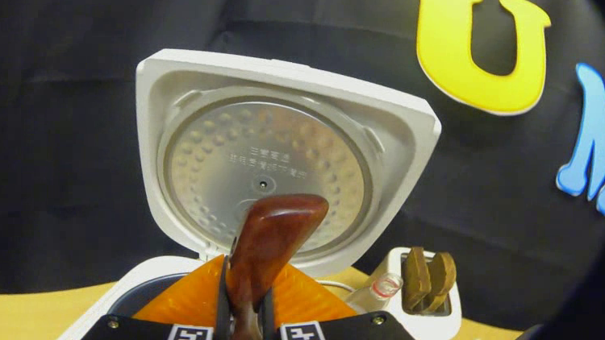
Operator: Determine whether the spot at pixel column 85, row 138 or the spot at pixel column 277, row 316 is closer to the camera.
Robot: spot at pixel column 277, row 316
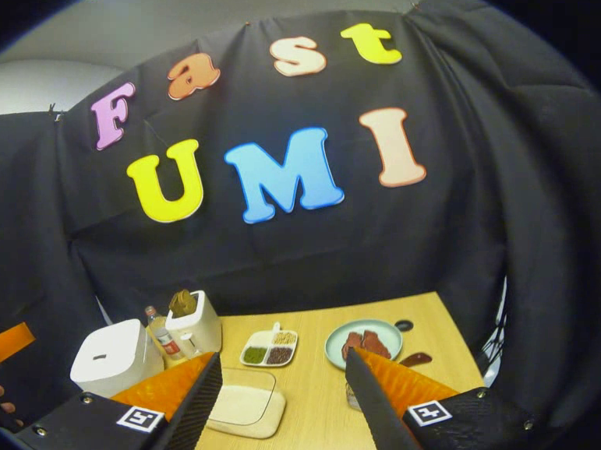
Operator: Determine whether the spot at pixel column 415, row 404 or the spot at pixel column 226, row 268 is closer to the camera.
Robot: spot at pixel column 415, row 404
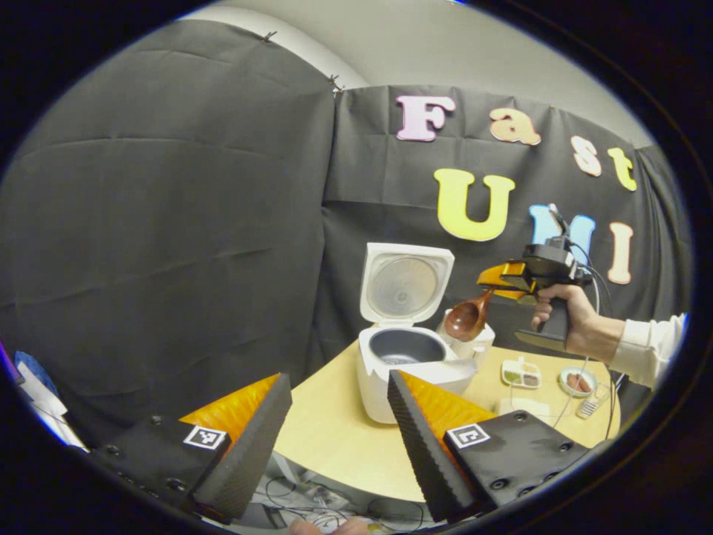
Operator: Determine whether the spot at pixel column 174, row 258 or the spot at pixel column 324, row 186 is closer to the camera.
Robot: spot at pixel column 174, row 258
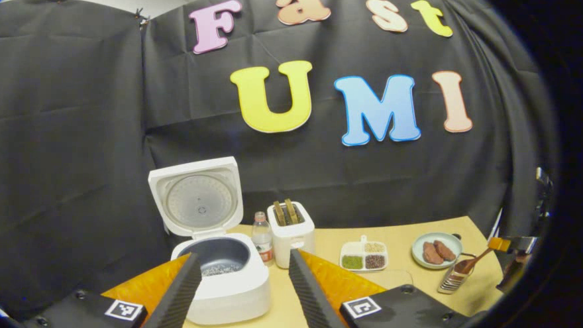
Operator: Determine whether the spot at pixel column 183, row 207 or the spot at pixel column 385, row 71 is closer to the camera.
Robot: spot at pixel column 183, row 207
